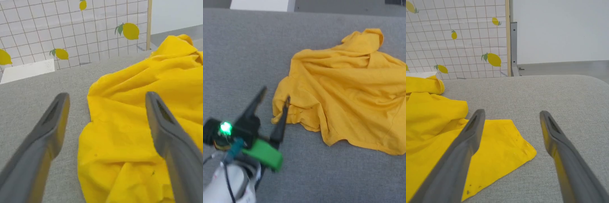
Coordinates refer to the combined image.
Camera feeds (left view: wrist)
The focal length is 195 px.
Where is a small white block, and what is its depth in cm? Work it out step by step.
Pixel: (27, 71)
Edges: (2, 76), (54, 63)
Apparent span = √((54 - 2)² + (76 - 63)²) = 54 px
True span ≈ 21.9 cm
Depth = focal length × true span / apparent span = 195 × 21.9 / 54 = 79.1 cm
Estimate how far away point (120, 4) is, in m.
0.810
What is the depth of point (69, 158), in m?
0.213
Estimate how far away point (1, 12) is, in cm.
71.8
